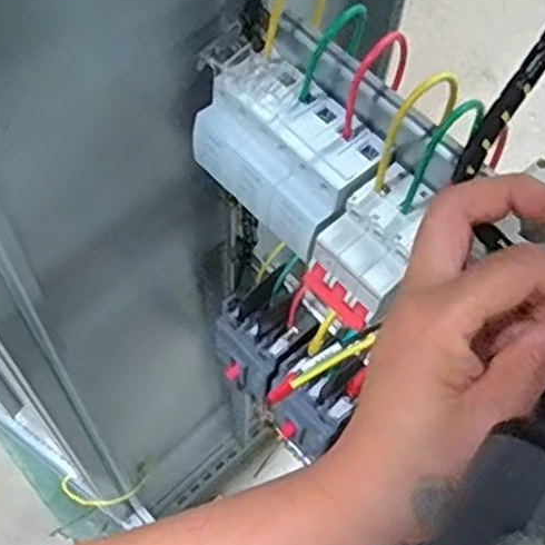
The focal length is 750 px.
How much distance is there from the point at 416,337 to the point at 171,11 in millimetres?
314

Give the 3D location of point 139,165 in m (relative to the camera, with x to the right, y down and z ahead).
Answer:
(-0.102, -0.082, 0.579)

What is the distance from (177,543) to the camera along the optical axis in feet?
0.970

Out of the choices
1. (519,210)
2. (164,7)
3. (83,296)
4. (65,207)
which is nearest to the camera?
(519,210)

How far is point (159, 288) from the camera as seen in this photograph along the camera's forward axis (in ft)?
2.451

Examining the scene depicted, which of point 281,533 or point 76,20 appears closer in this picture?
point 281,533

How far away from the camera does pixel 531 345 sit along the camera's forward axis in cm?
28.7

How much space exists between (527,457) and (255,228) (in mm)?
473

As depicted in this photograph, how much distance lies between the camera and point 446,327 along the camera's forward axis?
26.9 cm

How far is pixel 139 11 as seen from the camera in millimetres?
469

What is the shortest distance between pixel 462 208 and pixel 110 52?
0.914 ft

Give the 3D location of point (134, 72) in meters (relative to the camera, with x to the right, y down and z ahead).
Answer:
(-0.093, -0.134, 0.507)

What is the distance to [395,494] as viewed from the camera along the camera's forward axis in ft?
0.898

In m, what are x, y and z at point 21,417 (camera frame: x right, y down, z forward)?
(-0.351, 0.203, 1.060)

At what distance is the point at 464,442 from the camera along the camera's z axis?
0.270m

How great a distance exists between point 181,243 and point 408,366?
0.454 meters

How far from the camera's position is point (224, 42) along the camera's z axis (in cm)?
49.2

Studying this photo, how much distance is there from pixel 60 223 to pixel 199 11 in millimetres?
185

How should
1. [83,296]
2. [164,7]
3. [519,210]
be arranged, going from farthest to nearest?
[83,296], [164,7], [519,210]

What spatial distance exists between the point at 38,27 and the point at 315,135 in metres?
0.166

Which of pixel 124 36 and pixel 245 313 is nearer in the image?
pixel 124 36

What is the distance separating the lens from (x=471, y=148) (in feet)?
1.017

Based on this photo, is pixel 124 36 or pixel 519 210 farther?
pixel 124 36
